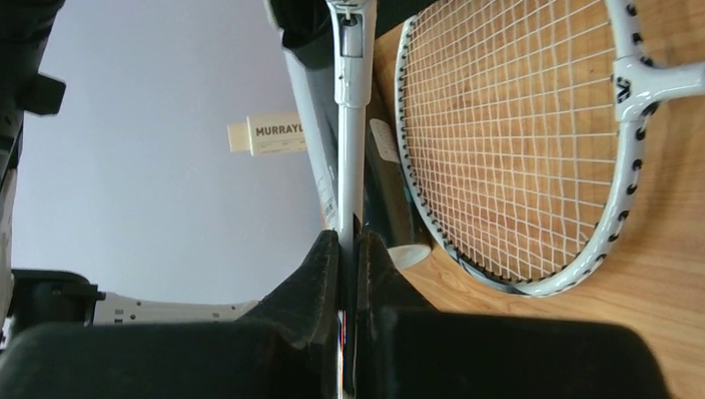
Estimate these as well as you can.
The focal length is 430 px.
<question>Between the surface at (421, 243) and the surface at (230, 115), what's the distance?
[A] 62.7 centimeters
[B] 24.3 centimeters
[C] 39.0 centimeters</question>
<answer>A</answer>
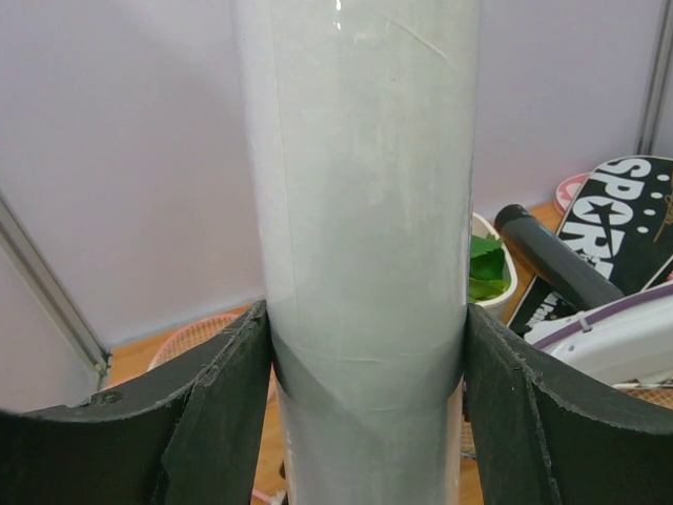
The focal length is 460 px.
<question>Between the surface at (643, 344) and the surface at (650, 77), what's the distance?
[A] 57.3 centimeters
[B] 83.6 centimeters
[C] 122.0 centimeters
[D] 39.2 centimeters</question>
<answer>B</answer>
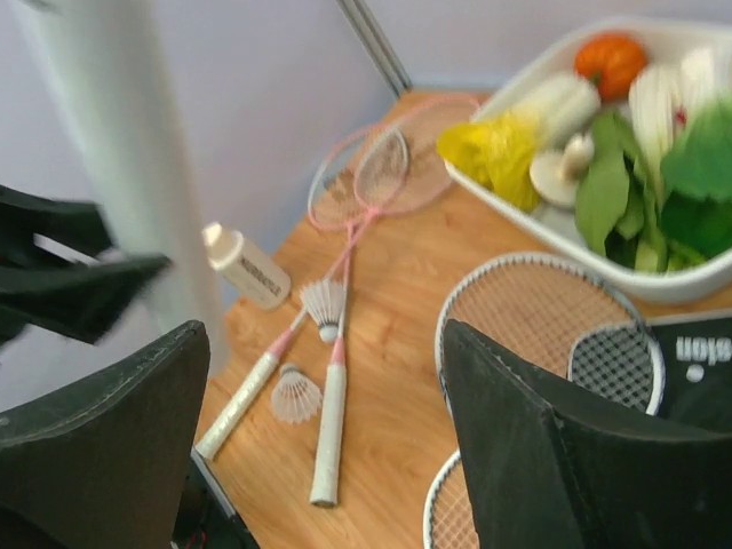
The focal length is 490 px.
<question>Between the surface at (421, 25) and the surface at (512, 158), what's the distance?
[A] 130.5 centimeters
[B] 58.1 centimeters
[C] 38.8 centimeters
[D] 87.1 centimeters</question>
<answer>C</answer>
